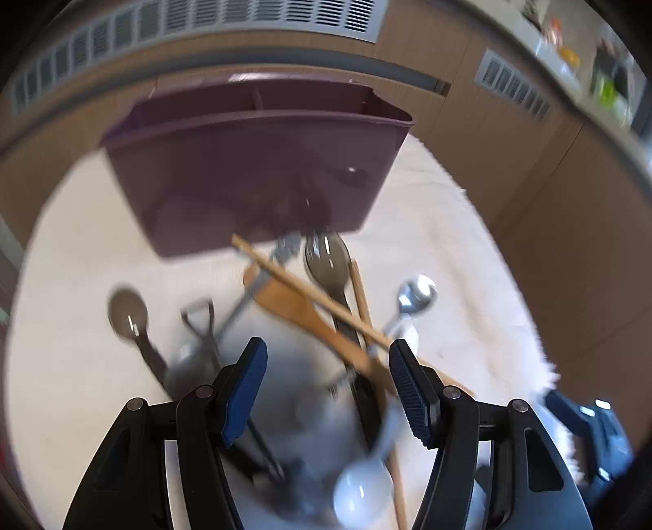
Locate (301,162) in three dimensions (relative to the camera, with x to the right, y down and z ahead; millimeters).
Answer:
(-14, -64, 130)

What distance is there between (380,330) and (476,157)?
49.3 cm

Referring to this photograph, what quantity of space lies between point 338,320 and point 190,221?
0.377ft

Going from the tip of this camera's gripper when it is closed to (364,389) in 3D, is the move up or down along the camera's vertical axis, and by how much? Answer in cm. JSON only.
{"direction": "down", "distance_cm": 3.4}

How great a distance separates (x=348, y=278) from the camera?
0.578 ft

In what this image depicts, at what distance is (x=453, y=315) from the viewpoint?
7.07 inches

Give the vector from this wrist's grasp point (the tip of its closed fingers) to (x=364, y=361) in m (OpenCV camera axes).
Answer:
(0.023, 0.017, 0.013)

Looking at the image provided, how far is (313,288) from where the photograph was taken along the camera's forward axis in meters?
0.172

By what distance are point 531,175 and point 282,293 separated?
29.42 inches

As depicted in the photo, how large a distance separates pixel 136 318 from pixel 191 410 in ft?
0.366

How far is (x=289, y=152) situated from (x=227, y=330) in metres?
0.111

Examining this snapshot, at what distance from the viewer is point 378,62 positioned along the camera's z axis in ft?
0.837

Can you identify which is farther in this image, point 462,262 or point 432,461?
point 462,262

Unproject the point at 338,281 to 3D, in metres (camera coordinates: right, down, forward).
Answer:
(0.008, 0.004, 0.173)

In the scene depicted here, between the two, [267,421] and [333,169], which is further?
[333,169]

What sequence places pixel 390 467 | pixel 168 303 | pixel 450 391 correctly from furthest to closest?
pixel 168 303, pixel 390 467, pixel 450 391

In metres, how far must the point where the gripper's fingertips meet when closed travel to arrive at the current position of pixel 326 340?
0.018

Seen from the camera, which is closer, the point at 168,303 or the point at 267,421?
the point at 267,421

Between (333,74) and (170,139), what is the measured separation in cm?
28.3

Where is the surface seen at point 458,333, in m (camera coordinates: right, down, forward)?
(0.102, 0.045, 0.172)

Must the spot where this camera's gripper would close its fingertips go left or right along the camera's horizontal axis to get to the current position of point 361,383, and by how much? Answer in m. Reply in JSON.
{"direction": "right", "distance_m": 0.021}

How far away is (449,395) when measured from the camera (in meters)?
0.069

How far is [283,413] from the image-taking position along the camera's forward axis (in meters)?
0.125

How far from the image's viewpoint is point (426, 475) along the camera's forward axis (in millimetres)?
112

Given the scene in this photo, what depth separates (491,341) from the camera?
0.556 feet

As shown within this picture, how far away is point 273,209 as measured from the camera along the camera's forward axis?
156 millimetres

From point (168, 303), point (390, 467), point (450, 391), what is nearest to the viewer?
point (450, 391)
